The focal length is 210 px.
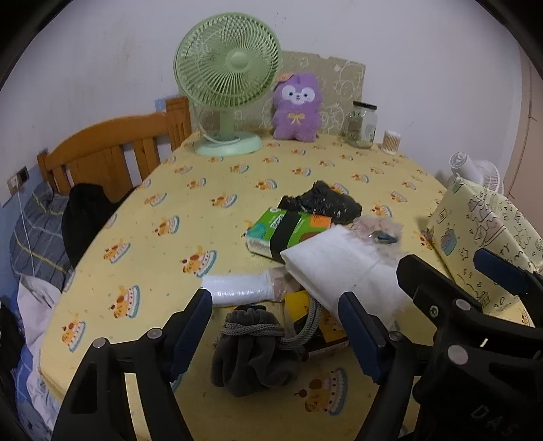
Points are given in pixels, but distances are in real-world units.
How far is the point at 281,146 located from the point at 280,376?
48.9 centimetres

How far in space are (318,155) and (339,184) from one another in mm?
147

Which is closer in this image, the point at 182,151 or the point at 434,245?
the point at 434,245

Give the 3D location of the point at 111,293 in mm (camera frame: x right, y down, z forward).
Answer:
(-164, 57, 158)

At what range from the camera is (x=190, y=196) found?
29.3 centimetres

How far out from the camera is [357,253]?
145mm

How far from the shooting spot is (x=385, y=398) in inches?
1.64

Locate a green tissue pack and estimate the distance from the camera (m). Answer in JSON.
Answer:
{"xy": [285, 227], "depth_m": 0.201}

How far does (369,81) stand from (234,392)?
78.0cm

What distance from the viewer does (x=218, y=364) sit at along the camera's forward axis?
10.4 centimetres

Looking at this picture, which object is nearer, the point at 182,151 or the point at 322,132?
the point at 182,151

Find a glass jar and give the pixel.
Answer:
(361, 123)

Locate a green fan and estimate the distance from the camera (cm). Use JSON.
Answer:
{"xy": [227, 88], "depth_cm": 30.1}

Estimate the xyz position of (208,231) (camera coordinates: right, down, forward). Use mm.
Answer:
(-76, -6, 236)

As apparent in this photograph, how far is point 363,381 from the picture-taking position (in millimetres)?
115

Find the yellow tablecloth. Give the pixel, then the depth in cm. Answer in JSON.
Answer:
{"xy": [176, 217], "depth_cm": 25.5}

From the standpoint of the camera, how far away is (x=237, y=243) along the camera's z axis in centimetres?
22.2

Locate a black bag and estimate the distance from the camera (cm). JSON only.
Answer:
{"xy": [322, 203], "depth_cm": 23.3}

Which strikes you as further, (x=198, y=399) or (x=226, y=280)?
(x=226, y=280)

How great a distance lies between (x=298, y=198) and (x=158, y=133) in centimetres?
60.2

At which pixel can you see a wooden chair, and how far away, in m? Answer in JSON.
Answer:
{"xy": [112, 156], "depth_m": 0.581}

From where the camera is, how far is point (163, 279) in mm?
180

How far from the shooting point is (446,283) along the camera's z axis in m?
0.063
